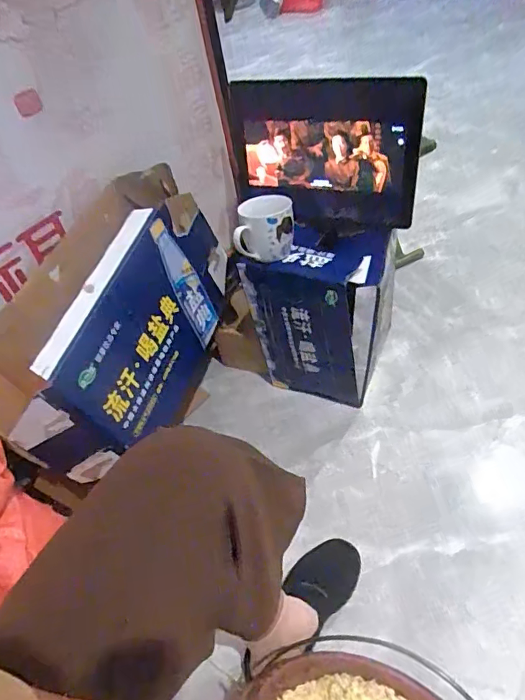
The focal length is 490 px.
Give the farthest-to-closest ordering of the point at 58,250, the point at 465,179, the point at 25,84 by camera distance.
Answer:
the point at 465,179, the point at 58,250, the point at 25,84

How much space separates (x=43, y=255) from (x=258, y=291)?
0.331m

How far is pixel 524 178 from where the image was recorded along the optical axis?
1.576 metres

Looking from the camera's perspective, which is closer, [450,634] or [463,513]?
[450,634]

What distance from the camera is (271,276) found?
794 mm

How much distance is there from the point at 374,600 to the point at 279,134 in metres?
0.750

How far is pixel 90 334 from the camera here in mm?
669

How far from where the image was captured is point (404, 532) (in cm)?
78.2

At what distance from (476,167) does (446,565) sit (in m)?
1.367

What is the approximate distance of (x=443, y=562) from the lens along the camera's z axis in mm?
741

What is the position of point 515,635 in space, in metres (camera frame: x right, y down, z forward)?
(0.350, 0.394, 0.665)

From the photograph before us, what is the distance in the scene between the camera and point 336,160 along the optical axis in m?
0.796

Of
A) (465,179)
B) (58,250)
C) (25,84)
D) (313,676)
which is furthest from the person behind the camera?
(465,179)

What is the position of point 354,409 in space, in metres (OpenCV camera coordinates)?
(0.180, 0.117, 0.950)

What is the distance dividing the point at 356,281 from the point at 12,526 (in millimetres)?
575

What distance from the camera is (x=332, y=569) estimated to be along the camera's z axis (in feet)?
2.470

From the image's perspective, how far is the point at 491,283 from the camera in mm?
1169

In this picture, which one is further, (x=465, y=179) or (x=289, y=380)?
(x=465, y=179)

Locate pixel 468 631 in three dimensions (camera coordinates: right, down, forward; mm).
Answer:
(288, 394, 674)

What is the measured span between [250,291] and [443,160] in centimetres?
116.5

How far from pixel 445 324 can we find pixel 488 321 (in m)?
0.092

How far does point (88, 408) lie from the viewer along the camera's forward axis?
0.659m

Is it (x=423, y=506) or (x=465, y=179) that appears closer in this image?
(x=423, y=506)
